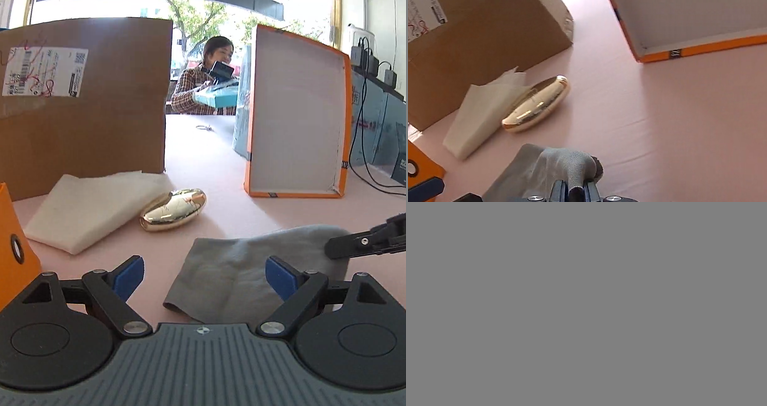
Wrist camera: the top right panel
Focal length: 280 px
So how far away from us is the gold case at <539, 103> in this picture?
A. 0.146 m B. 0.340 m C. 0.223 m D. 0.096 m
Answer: B.
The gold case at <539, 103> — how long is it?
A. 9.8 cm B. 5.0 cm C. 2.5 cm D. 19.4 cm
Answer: A.
